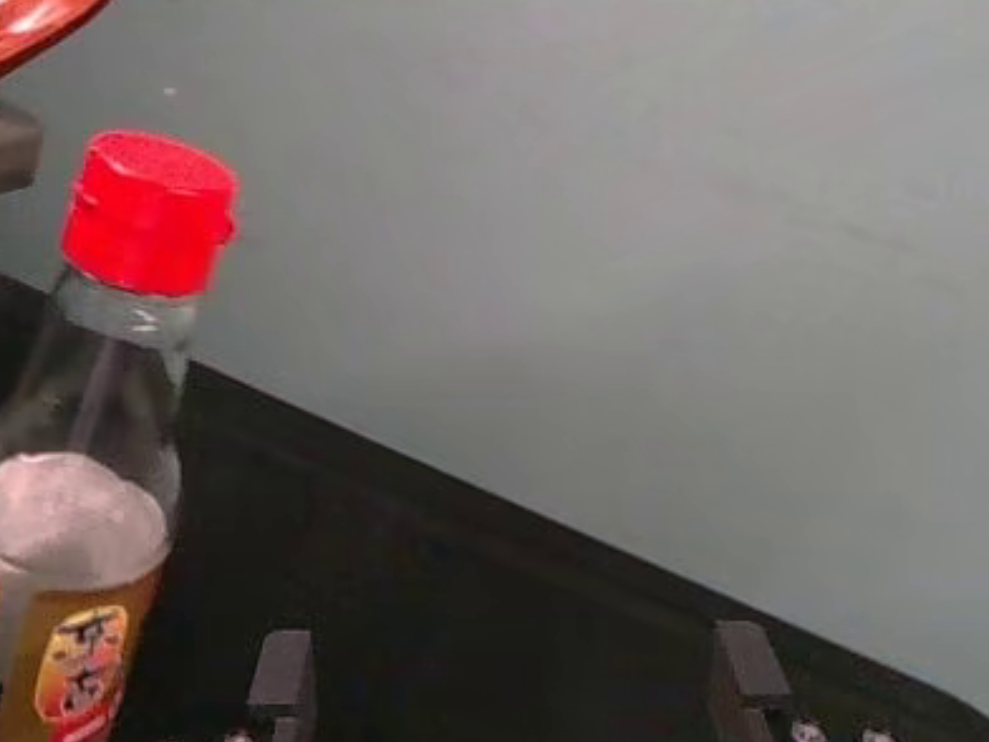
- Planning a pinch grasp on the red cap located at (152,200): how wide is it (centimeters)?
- About 2.8 centimeters
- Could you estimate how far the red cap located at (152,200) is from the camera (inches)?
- About 6.9 inches
